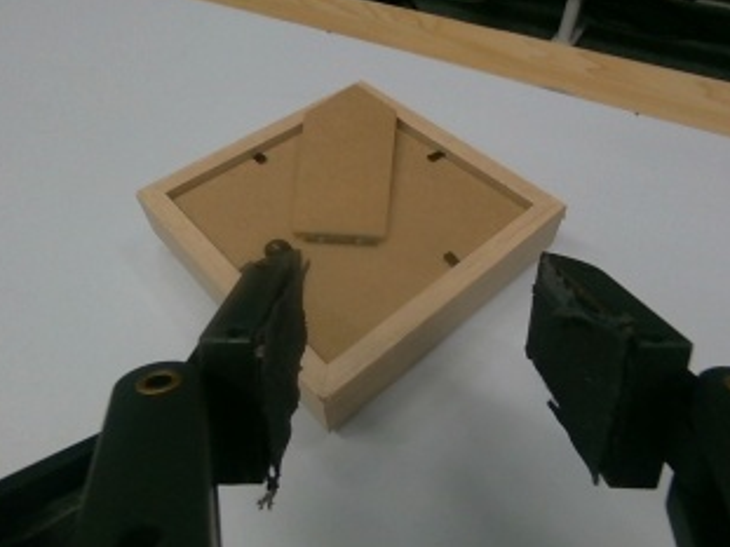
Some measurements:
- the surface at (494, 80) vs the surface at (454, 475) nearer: surface at (454, 475)
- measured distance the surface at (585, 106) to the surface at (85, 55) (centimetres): 31.4
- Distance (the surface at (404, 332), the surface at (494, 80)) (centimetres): 20.7
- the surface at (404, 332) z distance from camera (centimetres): 16.0
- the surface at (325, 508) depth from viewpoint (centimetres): 15.6
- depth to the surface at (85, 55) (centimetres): 33.1
